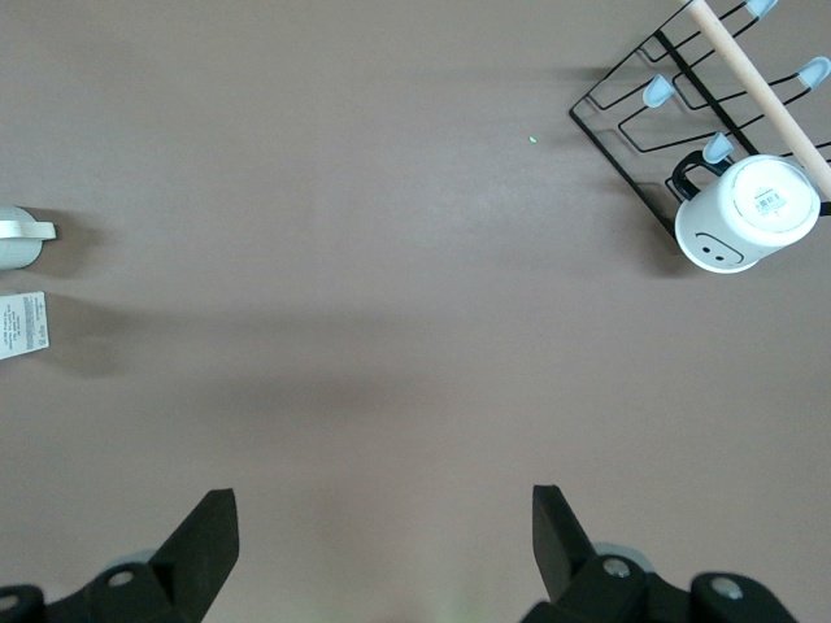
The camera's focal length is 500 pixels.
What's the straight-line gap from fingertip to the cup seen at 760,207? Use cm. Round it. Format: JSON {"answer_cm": 44}
